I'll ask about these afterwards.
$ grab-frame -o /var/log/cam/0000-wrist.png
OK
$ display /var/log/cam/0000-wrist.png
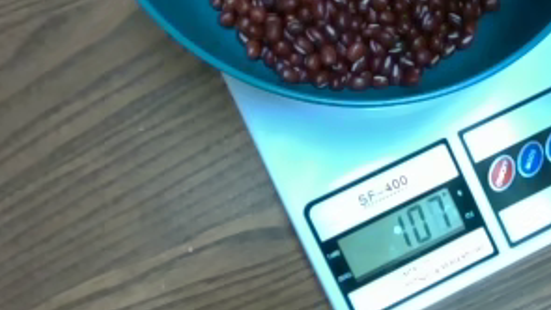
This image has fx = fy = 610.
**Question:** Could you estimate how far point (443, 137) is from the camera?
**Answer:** 251 millimetres

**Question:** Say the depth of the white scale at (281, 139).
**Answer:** 260 millimetres

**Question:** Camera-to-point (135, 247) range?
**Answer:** 285 millimetres

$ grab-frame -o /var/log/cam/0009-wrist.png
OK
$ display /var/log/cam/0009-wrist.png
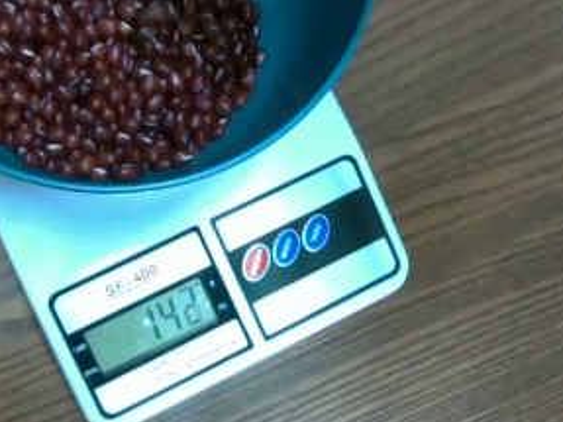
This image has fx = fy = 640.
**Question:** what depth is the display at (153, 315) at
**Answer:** 253 millimetres

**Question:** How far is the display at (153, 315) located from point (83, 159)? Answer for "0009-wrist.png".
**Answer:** 74 millimetres

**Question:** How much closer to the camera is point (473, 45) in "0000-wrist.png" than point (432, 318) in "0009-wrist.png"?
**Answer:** 76 millimetres

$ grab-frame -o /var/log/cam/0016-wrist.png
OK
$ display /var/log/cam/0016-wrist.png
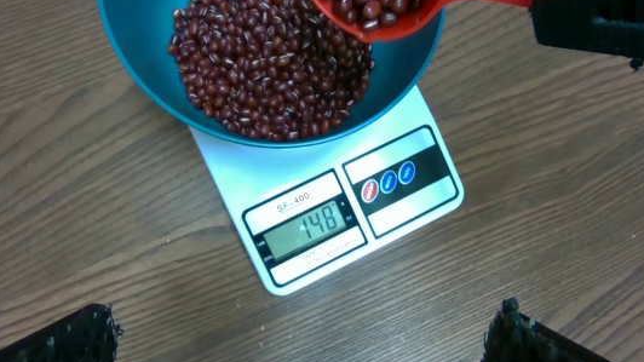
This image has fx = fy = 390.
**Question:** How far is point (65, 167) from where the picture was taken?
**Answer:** 261 millimetres

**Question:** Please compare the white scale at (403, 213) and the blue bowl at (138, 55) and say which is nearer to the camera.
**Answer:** the blue bowl

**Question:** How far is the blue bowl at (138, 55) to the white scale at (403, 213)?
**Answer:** 186 millimetres

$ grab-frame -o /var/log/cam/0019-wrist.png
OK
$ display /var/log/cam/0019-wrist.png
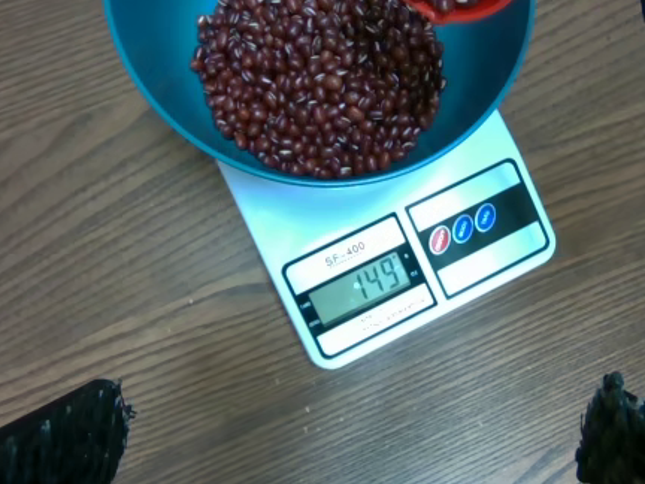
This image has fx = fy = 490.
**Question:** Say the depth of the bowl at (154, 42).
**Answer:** 211 millimetres

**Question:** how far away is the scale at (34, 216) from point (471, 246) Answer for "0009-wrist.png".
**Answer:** 198 millimetres

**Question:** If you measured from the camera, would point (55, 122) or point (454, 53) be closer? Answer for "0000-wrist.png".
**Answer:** point (454, 53)

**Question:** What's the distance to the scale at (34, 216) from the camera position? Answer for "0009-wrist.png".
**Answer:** 241 millimetres

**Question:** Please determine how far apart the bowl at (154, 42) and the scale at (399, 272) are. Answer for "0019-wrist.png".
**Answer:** 159 millimetres

